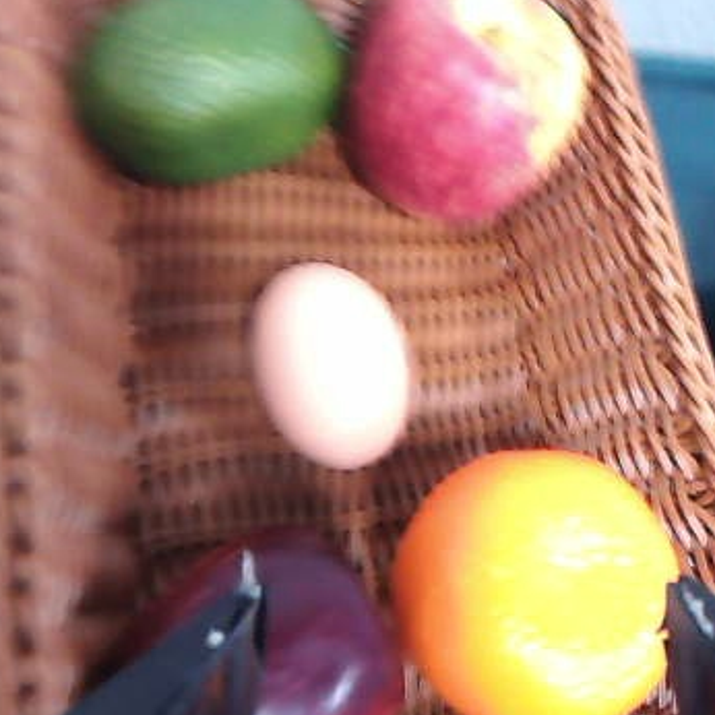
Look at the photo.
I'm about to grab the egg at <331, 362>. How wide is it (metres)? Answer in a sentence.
The estimated width of the egg at <331, 362> is 0.045 metres.
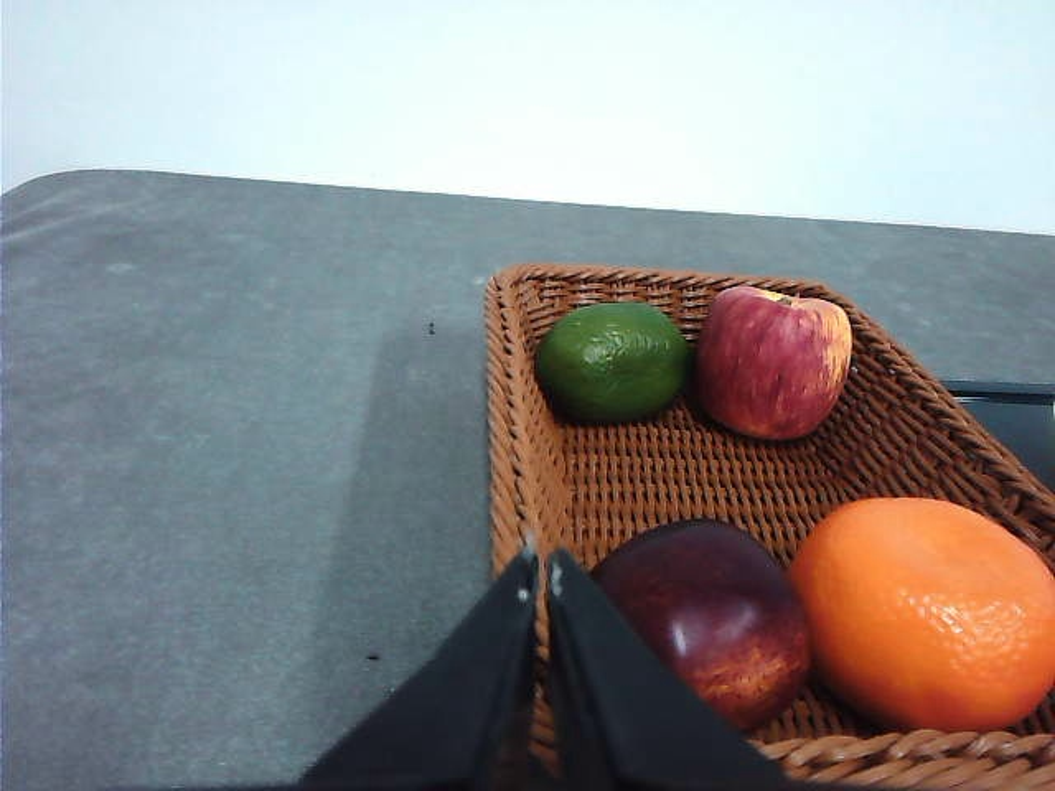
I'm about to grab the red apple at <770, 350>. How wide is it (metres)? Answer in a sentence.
The estimated width of the red apple at <770, 350> is 0.066 metres.
